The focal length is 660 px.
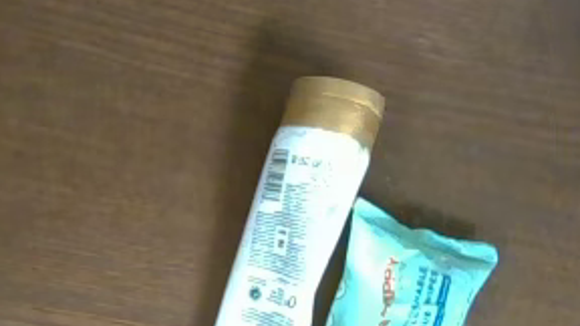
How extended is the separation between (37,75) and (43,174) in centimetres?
5.4

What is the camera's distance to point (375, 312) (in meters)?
0.331

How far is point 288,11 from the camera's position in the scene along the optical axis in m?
0.377

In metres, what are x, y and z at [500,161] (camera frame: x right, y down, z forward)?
(0.113, 0.001, 0.392)

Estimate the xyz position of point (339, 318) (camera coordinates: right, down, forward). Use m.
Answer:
(0.025, 0.081, 0.342)

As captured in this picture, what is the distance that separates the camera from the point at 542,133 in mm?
399

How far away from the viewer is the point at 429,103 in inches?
15.25

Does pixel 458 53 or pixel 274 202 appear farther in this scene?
pixel 458 53

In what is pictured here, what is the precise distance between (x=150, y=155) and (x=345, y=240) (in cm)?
11.5

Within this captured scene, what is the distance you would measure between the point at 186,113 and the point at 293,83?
0.061 meters

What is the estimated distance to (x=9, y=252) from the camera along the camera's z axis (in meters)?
0.328

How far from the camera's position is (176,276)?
0.346 meters

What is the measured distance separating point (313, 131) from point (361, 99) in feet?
0.090

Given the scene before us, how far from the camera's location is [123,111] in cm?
35.0

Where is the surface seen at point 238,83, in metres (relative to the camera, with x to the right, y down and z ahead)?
(-0.029, -0.043, 0.366)

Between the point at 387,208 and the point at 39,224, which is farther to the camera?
the point at 387,208

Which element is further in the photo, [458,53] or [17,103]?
[458,53]

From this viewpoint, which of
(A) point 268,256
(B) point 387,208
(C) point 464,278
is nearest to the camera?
(A) point 268,256

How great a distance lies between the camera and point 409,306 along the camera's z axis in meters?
0.329

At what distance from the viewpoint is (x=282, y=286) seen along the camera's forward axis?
315mm

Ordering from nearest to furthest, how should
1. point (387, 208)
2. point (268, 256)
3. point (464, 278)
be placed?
point (268, 256) → point (464, 278) → point (387, 208)

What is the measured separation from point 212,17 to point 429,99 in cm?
12.8

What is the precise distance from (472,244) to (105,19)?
0.757ft
